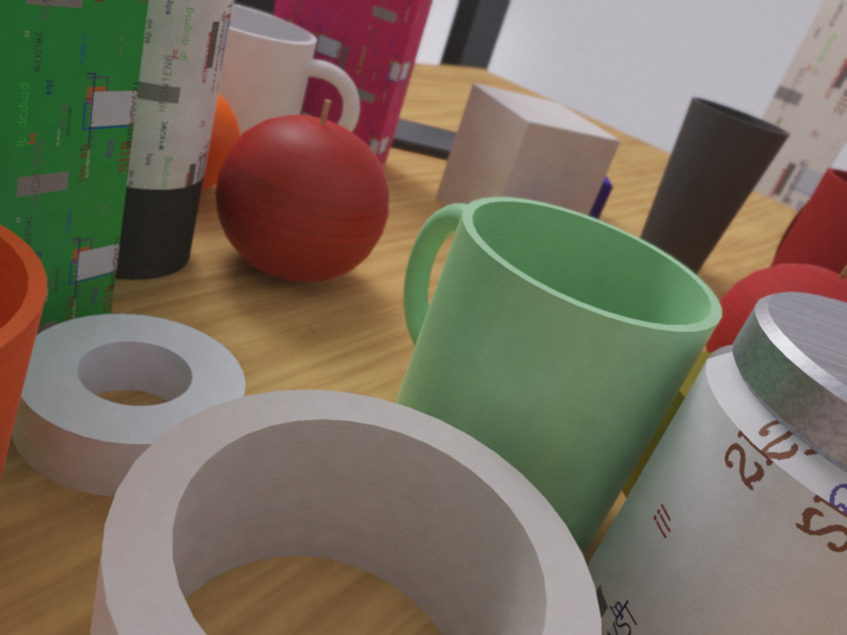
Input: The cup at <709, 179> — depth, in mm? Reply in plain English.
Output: Looking through the camera, the cup at <709, 179> is about 473 mm away.
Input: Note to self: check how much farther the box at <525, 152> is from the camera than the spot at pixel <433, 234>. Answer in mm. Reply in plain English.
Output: Taking the spot at pixel <433, 234> as the reference, the box at <525, 152> is farther away by 153 mm.
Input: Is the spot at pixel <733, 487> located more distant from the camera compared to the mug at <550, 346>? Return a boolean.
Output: False
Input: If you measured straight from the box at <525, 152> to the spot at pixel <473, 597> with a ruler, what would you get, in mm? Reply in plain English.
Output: The distance separating the box at <525, 152> and the spot at pixel <473, 597> is roughly 293 mm.
